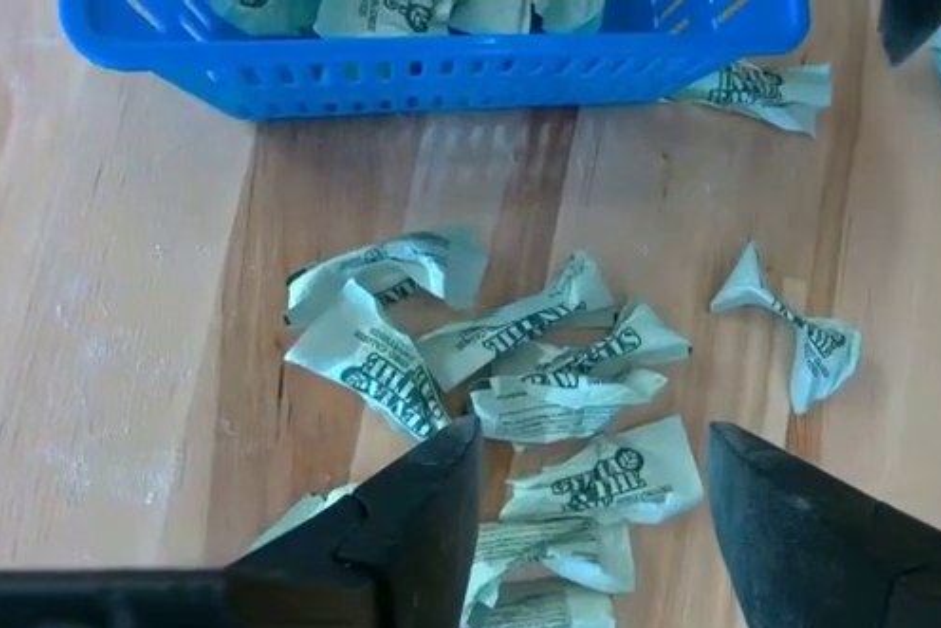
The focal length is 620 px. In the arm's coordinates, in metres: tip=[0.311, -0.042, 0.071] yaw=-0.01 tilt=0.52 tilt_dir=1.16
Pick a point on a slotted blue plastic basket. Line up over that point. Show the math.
Slotted blue plastic basket: at (666, 40)
Where the gripper would land: (536, 444)
Gap right in the picture: about 0.020 m
Gap up in the picture: about 0.090 m
Picture right, in the arm's axes = (cos(yaw), sin(yaw)) = (cos(-0.01), sin(-0.01)) = (1.000, -0.010)
Picture up, in the arm's axes = (-sin(yaw), cos(yaw)) = (0.010, 1.000)
Move = gap right * picture right + gap up * picture up = 0.020 * (1.000, -0.010) + 0.090 * (0.010, 1.000) = (0.021, 0.090) m
Goal = tip + move = (0.311, -0.042) + (0.021, 0.090) = (0.332, 0.048) m
Length of the move = sqrt(0.021^2 + 0.090^2) = 0.092 m
Lined up before moving (within 0.02 m)? 0.092 >= 0.02, so no
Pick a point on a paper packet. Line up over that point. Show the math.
Paper packet: at (828, 338)
Where the gripper would land: (536, 444)
Gap right in the picture: about 0.088 m
Gap up in the picture: about 0.031 m
Picture right, in the arm's axes = (cos(yaw), sin(yaw)) = (cos(-0.01), sin(-0.01)) = (1.000, -0.010)
Picture up, in the arm's axes = (-sin(yaw), cos(yaw)) = (0.010, 1.000)
Move = gap right * picture right + gap up * picture up = 0.088 * (1.000, -0.010) + 0.031 * (0.010, 1.000) = (0.088, 0.030) m
Goal = tip + move = (0.311, -0.042) + (0.088, 0.030) = (0.399, -0.012) m
Length of the move = sqrt(0.088^2 + 0.030^2) = 0.093 m
Lined up before moving (within 0.02 m)? 0.093 >= 0.02, so no
